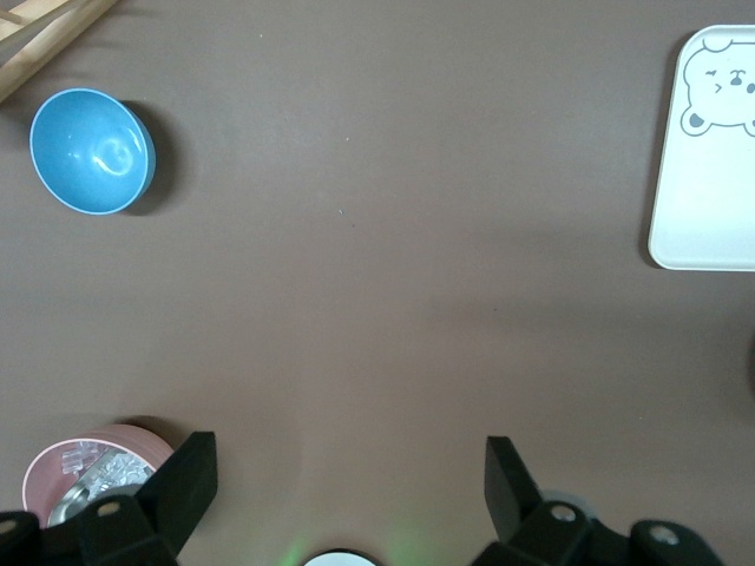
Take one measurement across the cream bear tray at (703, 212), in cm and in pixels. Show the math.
Real span ≈ 26.7 cm
Edges: (701, 31), (701, 269)
Span in the image = 269 - 31 = 238 px
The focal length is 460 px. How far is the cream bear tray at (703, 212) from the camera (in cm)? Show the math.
Depth = focal length × real span / span in the image = 460 × 26.7 / 238 = 51.6 cm
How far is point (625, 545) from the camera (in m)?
0.100
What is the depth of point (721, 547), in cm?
65.0
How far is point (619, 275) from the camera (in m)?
0.566
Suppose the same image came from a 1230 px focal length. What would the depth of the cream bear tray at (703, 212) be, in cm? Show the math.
Depth = focal length × real span / span in the image = 1230 × 26.7 / 238 = 138.0 cm
